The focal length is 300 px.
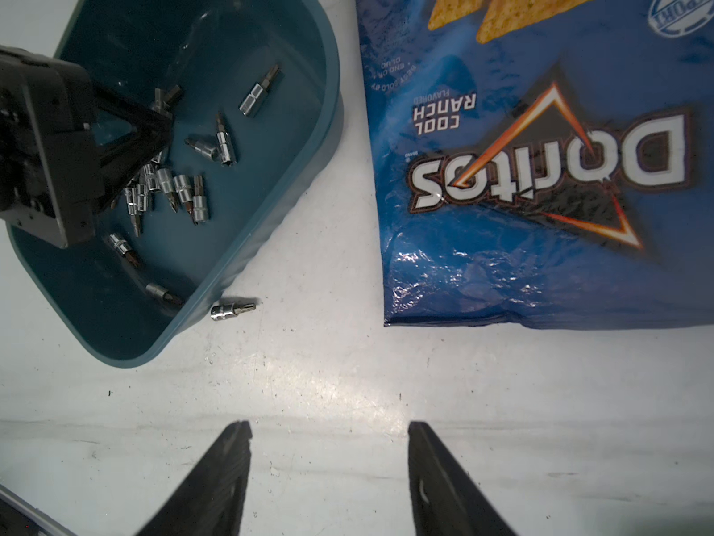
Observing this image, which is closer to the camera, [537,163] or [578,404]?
[537,163]

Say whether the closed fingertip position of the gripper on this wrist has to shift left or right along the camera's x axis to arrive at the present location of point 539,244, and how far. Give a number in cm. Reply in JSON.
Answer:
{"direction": "right", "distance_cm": 10.6}

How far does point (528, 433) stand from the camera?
0.205 meters

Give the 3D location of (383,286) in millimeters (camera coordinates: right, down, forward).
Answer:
(16, 11, 199)

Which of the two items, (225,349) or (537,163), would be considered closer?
(537,163)

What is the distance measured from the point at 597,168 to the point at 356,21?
0.528 ft

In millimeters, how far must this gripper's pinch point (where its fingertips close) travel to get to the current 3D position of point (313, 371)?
139

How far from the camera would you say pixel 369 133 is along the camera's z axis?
7.48 inches

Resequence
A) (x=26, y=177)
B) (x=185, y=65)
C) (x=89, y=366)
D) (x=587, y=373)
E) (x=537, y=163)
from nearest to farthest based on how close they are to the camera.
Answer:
(x=26, y=177) → (x=537, y=163) → (x=587, y=373) → (x=185, y=65) → (x=89, y=366)

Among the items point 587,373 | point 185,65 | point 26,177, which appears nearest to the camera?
point 26,177

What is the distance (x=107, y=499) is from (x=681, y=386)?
1.574 ft

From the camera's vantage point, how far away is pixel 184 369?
0.826ft

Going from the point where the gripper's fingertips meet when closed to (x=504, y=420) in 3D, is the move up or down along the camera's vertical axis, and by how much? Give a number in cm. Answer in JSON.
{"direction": "down", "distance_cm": 4.3}

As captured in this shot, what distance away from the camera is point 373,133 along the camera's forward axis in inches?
7.36

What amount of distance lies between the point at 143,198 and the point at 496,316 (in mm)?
274

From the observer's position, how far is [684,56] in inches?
6.16

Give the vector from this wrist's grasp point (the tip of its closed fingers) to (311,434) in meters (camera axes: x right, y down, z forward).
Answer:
(-0.029, 0.072, 0.140)

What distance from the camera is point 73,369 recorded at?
0.912 ft

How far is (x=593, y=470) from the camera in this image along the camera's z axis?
200 mm

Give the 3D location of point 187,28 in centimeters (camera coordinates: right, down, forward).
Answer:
(-12.5, -16.3, 20.7)

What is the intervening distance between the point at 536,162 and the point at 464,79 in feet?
0.188

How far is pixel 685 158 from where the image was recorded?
0.520 feet

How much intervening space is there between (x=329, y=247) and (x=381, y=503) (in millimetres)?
185

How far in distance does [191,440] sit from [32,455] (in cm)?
22.6

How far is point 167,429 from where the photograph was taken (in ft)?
0.859

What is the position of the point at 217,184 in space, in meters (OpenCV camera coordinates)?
(-0.110, -0.061, 0.225)

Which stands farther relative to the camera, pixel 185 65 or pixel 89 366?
pixel 89 366
